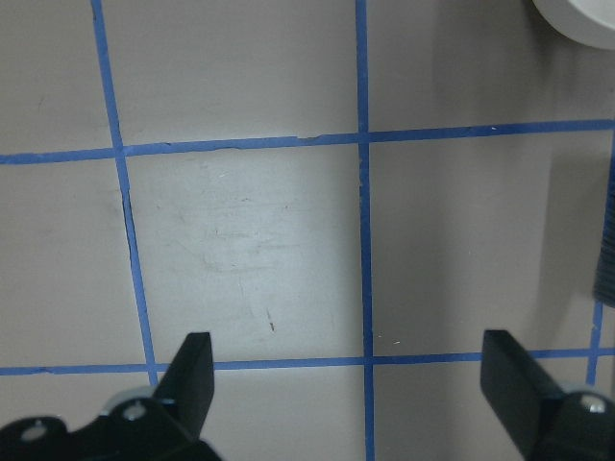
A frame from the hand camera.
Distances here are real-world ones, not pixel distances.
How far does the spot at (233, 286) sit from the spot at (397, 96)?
Approximately 25.0 centimetres
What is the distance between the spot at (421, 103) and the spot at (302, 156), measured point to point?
Approximately 12.3 centimetres
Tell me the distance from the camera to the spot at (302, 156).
Approximately 43.6 centimetres
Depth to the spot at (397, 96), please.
Approximately 42.1 centimetres
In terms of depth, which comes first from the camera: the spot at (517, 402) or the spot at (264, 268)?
The spot at (517, 402)
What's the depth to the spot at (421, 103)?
Approximately 42.2 centimetres
